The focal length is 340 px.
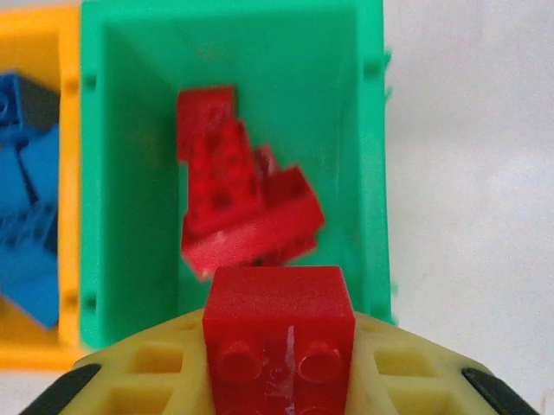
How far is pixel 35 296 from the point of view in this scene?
18.7 cm

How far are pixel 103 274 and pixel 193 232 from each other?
3.9cm

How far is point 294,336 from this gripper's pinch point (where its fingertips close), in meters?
0.026

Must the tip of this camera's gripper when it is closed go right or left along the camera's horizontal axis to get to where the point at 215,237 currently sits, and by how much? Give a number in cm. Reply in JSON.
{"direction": "left", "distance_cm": 2.7}

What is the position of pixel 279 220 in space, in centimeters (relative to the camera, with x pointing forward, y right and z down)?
(14.7, 0.2, 0.5)

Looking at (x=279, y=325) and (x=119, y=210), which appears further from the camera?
(x=119, y=210)

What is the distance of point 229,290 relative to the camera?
0.077 metres

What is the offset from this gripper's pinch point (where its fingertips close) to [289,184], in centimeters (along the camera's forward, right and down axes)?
(6.8, 0.5, -4.5)

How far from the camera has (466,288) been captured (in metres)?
0.193

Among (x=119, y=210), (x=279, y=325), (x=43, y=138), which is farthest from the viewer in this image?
(x=43, y=138)

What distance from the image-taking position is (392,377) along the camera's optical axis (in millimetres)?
60

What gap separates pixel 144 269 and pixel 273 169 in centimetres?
8.5

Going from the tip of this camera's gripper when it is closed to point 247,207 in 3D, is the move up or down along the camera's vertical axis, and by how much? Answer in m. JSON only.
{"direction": "up", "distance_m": 0.034}

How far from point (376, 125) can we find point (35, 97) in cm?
18.6

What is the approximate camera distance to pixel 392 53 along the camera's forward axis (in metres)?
0.199

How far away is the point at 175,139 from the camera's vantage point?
0.674 feet

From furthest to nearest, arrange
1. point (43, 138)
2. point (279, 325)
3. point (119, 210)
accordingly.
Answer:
point (43, 138) → point (119, 210) → point (279, 325)

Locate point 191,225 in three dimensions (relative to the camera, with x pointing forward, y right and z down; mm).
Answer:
(143, -35, 7)

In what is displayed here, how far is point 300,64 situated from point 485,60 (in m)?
0.109

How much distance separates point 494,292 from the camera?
191 millimetres

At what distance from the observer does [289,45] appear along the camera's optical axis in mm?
155

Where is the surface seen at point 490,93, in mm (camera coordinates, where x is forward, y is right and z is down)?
(192, 123, -65)

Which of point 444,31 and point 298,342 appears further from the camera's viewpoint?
point 444,31

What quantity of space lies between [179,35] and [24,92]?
0.101m

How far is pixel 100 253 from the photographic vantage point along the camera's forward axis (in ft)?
0.441

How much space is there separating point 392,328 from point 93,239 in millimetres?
115

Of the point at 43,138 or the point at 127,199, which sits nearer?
the point at 127,199
